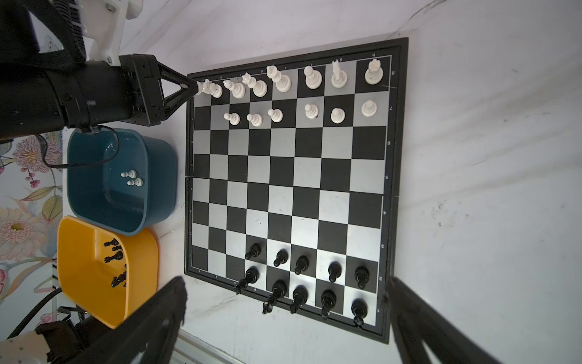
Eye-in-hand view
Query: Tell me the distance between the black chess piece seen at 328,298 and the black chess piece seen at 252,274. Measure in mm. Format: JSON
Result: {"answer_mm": 108}
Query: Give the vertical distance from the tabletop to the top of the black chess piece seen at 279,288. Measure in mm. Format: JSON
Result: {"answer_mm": 61}
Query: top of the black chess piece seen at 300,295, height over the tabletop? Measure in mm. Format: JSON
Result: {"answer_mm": 51}
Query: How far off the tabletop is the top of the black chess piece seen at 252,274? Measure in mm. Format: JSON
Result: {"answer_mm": 56}
